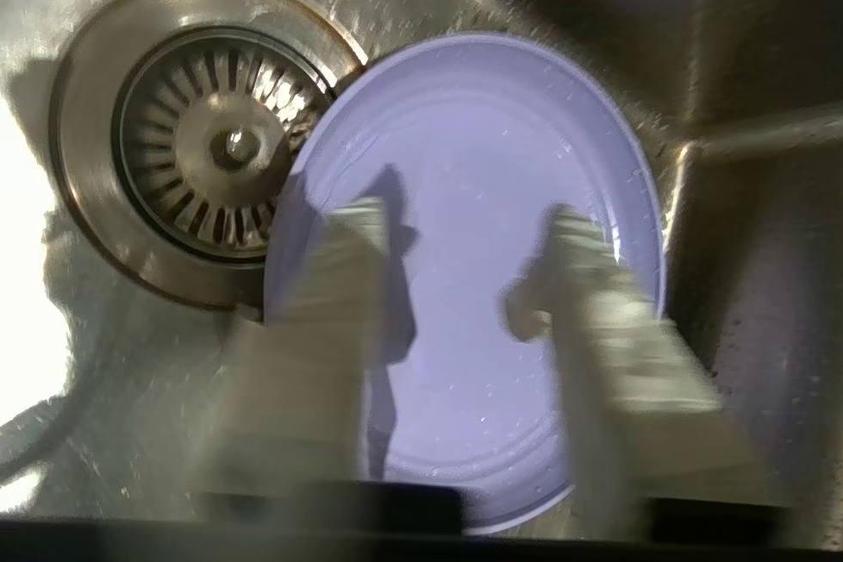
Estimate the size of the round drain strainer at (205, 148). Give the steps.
True span: about 7.8 cm
Endpoints: (169, 235), (254, 34)
Span in pixels = sqrt((254 - 169)^2 + (235 - 34)^2) = 218 px
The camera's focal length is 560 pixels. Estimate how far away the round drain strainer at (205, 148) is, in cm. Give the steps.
Depth = focal length * true span / span in pixels = 560 * 7.8 / 218 = 20.0 cm
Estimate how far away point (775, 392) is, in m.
0.268
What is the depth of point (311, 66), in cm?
21.1
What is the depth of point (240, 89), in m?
0.199
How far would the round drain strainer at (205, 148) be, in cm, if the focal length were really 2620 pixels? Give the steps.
Depth = focal length * true span / span in pixels = 2620 * 7.8 / 218 = 93.7 cm
